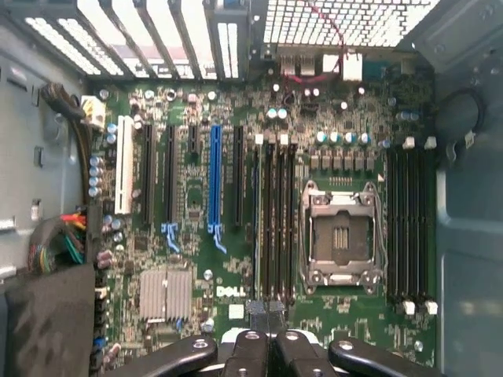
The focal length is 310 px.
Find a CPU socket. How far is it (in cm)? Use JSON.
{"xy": [338, 229], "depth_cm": 28.8}
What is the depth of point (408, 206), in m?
0.292
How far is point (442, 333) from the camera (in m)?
0.282
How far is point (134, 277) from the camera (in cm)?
28.4
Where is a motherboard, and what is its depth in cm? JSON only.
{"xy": [268, 188], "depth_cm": 28.9}
